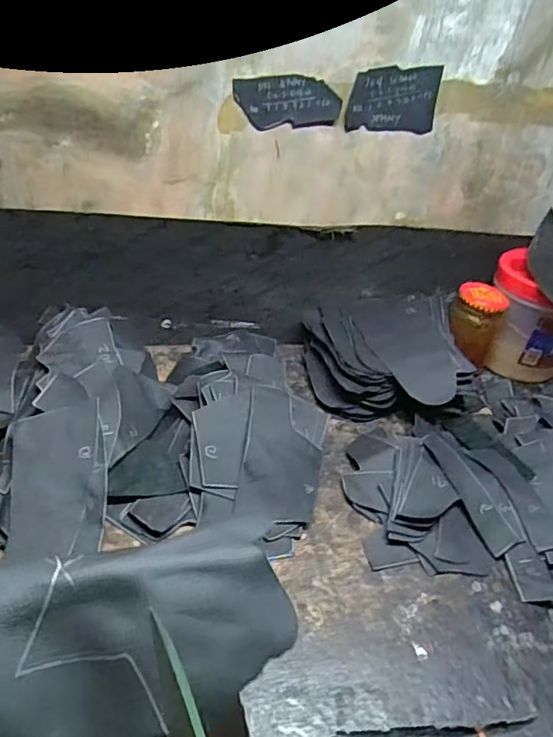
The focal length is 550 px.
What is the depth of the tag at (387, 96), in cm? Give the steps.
Edges: (348, 100), (437, 100)
Real size ≈ 10.1 cm
Size in pixels = 437 - 348 = 89 px
Distance = focal length * real size / size in pixels = 550 * 10.1 / 89 = 62.4 cm
